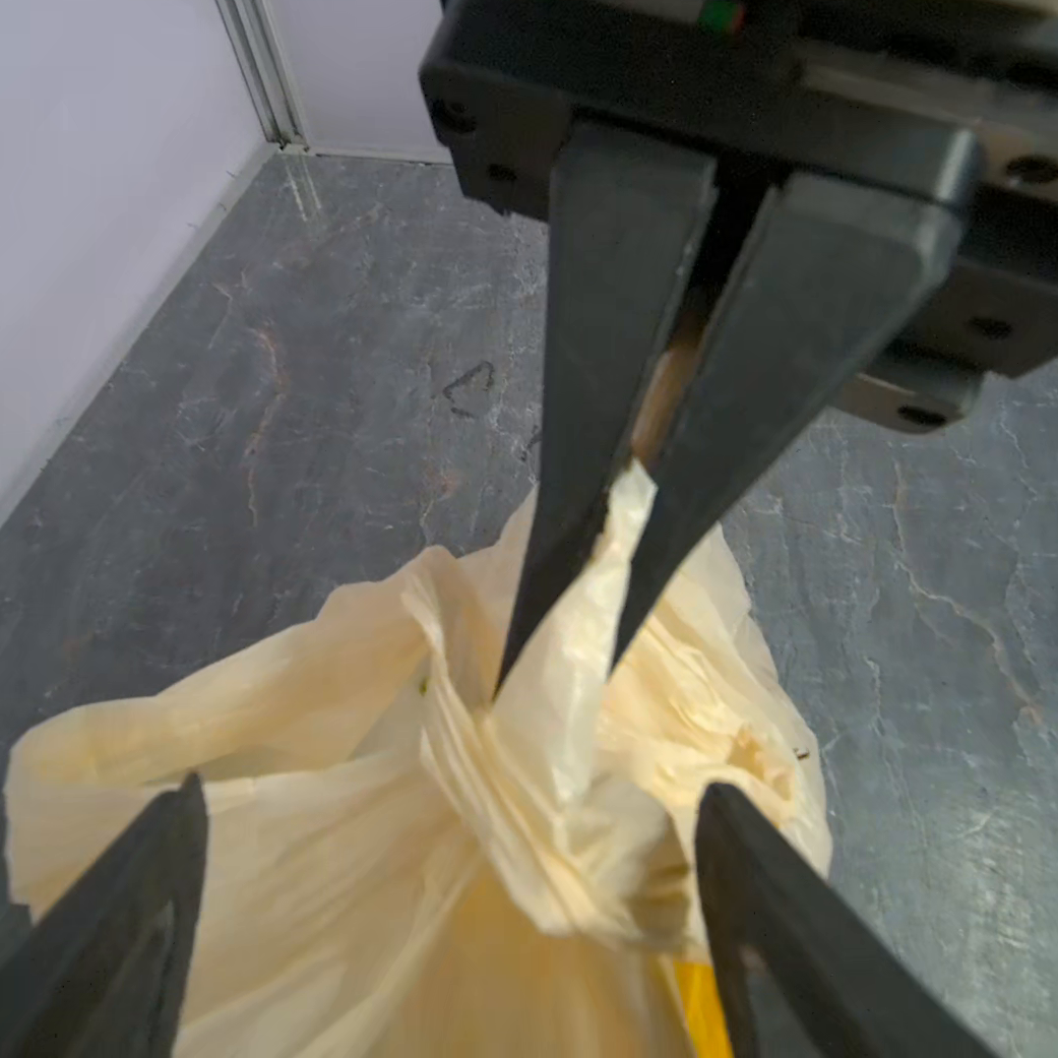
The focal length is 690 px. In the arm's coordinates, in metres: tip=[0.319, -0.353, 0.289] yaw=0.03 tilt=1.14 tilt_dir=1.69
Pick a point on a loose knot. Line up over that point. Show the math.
Loose knot: at (509, 821)
Where the gripper would land: (544, 960)
Error right in the picture ≈ 0.012 m (measured in the arm's xy plane; from this camera angle, the point appears left of the landing spot)
Error up in the picture ≈ -0.001 m
Picture right, in the arm's axes = (cos(yaw), sin(yaw)) = (cos(0.03), sin(0.03)) = (1.000, 0.030)
Picture up, in the arm's axes = (-sin(yaw), cos(yaw)) = (-0.030, 1.000)
Move = error right × picture right + error up × picture up = 0.012 × (1.000, 0.030) + (-0.001) × (-0.030, 1.000) = (0.012, -0.001) m
Target = tip + move = (0.319, -0.353) + (0.012, -0.001) = (0.331, -0.354) m
Distance to move = √(0.012² + (-0.001)²) = 0.012 m
Already lined up (within 0.02 m)? 0.012 < 0.02, so yes
